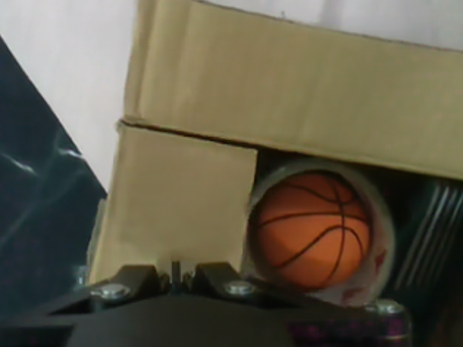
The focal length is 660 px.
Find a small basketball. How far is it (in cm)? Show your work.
Position in the image: (309, 215)
Endpoints: (258, 249), (367, 212)
Size in the image = √((367 - 258)² + (249 - 212)²) = 115 px
Real size ≈ 6.0 cm
Distance = focal length × real size / size in the image = 660 × 6.0 / 115 = 34.4 cm
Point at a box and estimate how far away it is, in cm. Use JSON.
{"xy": [250, 81], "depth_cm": 24.2}
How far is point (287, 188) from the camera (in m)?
0.35
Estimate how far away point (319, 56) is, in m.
0.23
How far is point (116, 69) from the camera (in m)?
0.40
